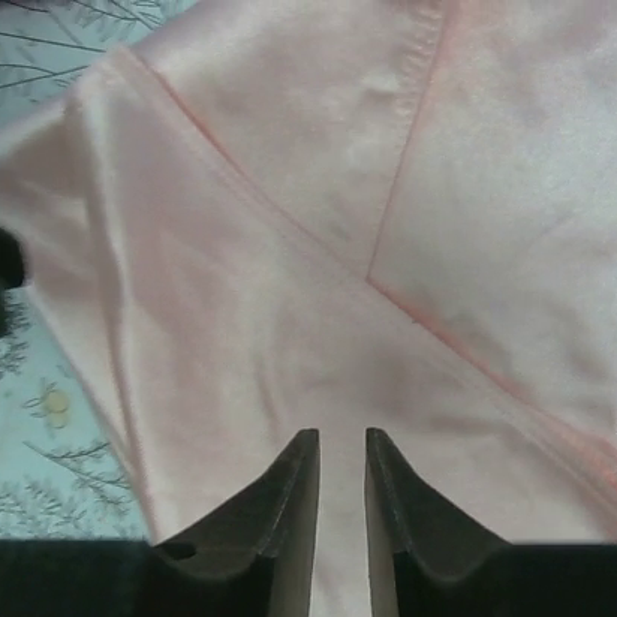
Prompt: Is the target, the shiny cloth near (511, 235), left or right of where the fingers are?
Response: right

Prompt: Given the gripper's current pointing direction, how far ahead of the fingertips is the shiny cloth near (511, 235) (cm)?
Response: approximately 8 cm

